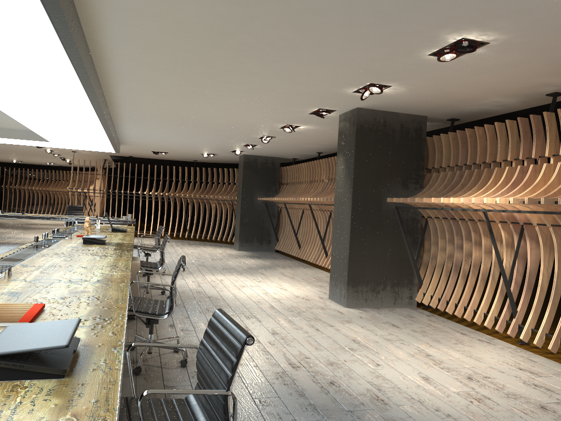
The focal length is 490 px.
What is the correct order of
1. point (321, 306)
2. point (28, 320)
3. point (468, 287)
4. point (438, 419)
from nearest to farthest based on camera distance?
point (28, 320) < point (438, 419) < point (468, 287) < point (321, 306)

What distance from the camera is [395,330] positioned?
5.56m

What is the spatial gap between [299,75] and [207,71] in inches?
39.9

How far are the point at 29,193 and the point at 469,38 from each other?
2797cm

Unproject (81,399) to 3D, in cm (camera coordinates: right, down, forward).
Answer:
(-58, 57, 141)

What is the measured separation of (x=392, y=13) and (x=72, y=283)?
9.56 ft

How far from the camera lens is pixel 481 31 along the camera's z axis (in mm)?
3740

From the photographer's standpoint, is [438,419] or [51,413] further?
[438,419]

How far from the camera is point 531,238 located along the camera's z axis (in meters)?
5.32

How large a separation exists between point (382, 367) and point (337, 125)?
16.0 feet

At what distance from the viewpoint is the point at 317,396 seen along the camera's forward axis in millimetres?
3485

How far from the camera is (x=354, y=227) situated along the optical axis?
265 inches

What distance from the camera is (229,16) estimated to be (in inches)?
147

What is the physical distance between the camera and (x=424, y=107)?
651 centimetres

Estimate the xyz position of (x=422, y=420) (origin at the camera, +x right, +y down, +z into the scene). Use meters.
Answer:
(0.93, 1.43, 3.18)

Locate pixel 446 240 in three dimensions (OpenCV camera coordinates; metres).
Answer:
(2.36, 0.54, 6.92)

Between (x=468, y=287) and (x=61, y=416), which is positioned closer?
(x=61, y=416)

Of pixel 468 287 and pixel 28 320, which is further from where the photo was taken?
pixel 468 287

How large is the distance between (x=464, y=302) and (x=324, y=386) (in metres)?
3.18

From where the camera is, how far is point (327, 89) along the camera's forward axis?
230 inches

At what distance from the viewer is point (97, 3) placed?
3.63 m

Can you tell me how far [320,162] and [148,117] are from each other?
455 cm

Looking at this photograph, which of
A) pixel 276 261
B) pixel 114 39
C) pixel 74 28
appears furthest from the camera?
pixel 276 261
